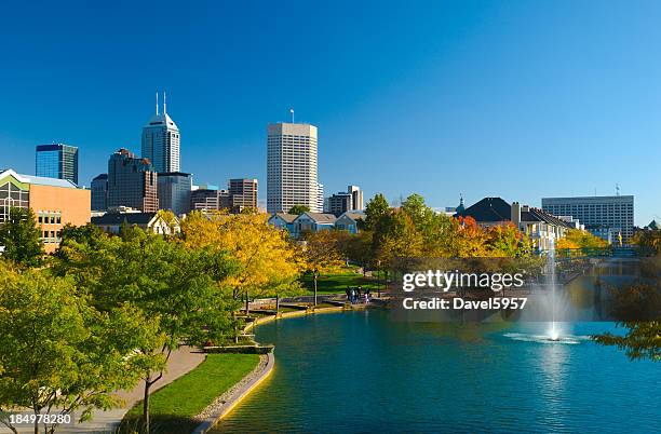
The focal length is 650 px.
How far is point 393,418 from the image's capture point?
25188 millimetres

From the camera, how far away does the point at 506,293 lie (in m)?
74.0

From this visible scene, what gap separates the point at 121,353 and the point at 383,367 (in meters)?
18.3

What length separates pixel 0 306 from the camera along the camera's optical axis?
17.5 m

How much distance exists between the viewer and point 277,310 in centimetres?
5797

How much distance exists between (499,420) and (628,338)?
8.63m

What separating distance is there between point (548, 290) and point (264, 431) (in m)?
63.2

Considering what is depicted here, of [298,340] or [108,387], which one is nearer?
[108,387]

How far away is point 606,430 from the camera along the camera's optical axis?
23.7 meters

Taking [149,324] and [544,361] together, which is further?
[544,361]

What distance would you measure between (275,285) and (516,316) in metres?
20.9

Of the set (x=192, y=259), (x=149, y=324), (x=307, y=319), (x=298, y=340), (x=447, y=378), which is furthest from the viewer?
(x=307, y=319)

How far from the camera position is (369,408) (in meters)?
26.6

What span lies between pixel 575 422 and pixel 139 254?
693 inches

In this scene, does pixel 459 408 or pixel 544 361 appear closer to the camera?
pixel 459 408

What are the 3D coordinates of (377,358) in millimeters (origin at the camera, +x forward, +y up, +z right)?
(36781, -8087, 2675)

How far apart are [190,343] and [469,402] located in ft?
38.9

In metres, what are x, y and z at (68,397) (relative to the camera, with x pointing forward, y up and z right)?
(18.05, -5.05, -7.32)

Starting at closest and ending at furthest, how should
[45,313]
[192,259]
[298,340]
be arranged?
[45,313]
[192,259]
[298,340]

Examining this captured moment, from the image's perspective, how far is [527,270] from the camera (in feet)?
254

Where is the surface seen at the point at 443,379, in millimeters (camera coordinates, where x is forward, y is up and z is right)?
(31375, -7895, 5482)

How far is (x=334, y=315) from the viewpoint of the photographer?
5897 centimetres

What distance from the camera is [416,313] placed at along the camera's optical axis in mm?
59000
